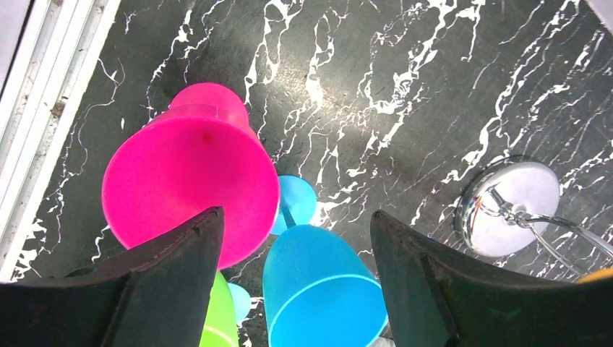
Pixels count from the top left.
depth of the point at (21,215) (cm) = 31.7
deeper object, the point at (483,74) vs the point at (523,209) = point at (523,209)
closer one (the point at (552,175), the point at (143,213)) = point at (143,213)
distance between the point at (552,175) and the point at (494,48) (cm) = 18.8
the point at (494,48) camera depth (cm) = 33.2
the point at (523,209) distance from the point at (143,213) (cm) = 43.9
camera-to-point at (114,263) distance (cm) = 8.2
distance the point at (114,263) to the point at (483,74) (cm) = 38.6
